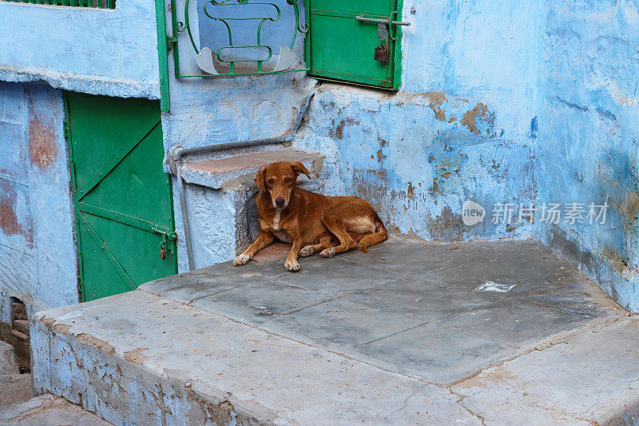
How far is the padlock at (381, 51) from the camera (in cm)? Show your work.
Edge pixels: (381, 43), (381, 62)
Physical span ≈ 16.6 cm
Span in pixels = 62 − 43 = 19 px
Focal length ≈ 730 px
Depth = focal length × physical span / span in pixels = 730 × 16.6 / 19 = 637.8 cm
